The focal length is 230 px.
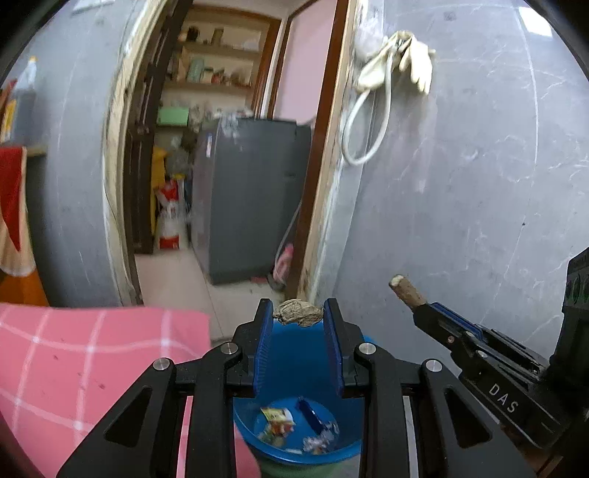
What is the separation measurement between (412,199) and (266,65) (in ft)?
5.572

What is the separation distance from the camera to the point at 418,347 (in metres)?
0.604

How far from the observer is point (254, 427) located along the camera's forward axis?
389 millimetres

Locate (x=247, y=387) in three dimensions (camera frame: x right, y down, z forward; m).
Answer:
(-0.016, 0.046, 0.063)

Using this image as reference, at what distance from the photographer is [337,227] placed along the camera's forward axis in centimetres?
86.0

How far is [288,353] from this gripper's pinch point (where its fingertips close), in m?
0.328

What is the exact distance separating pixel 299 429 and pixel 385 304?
1.664ft

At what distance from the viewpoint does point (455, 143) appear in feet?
1.524

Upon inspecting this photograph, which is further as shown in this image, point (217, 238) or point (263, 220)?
point (263, 220)

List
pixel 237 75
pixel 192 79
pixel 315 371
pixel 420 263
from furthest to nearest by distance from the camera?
pixel 237 75 > pixel 192 79 > pixel 420 263 > pixel 315 371

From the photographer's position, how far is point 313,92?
106.1cm

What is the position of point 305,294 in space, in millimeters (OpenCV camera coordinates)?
(41, 202, 964)

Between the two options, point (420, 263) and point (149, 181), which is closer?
point (420, 263)

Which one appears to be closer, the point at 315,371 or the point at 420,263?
the point at 315,371

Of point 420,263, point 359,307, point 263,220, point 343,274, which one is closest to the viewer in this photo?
point 420,263

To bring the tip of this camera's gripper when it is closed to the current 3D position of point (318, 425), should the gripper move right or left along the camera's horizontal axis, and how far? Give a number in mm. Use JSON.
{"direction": "right", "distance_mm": 52}

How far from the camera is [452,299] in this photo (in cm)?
51.3

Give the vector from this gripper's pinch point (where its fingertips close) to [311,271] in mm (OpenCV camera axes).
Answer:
(64, 62, 789)

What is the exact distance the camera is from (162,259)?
4.171 feet

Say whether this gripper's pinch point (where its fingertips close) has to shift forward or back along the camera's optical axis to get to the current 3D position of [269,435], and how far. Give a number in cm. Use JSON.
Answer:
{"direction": "forward", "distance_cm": 23.5}

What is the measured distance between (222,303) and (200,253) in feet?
1.142

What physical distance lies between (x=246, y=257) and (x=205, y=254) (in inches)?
8.52

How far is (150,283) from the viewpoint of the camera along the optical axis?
1034 mm

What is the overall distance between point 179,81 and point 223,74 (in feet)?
1.226

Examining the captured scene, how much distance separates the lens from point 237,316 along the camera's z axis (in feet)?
3.193

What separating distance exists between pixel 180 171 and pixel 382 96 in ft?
4.367

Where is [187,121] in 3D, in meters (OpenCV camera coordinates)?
(-0.787, -0.915, 1.319)
